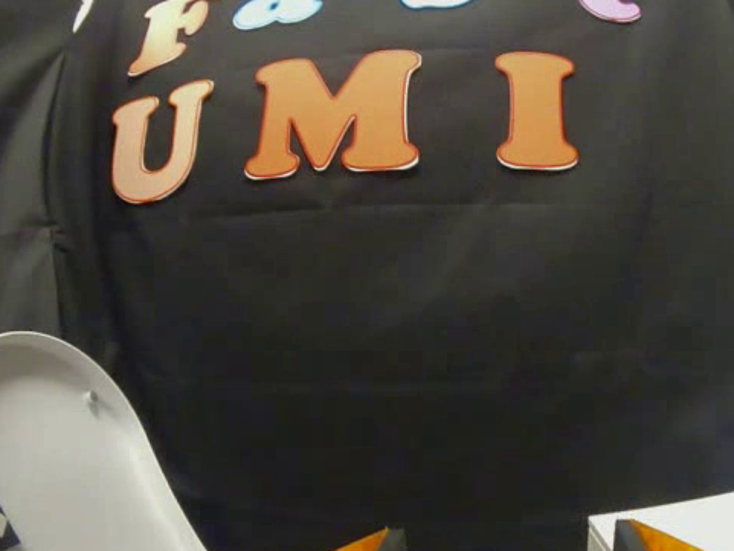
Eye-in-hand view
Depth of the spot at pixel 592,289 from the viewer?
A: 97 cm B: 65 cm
A
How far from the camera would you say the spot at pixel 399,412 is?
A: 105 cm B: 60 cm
A
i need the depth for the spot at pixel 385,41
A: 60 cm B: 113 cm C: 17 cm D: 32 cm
B
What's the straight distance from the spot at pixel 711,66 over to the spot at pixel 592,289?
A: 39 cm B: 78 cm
B
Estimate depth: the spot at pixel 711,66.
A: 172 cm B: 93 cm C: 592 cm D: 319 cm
B
